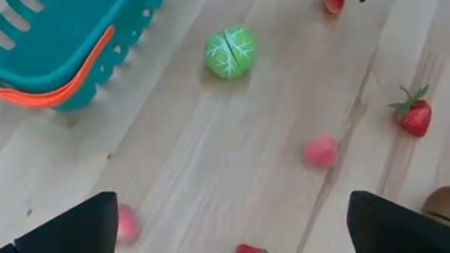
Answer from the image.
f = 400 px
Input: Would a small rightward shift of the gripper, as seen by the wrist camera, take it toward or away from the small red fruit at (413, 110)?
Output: Toward.
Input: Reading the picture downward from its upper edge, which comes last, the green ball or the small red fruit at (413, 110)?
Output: The small red fruit.
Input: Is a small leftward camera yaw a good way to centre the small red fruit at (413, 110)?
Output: No.
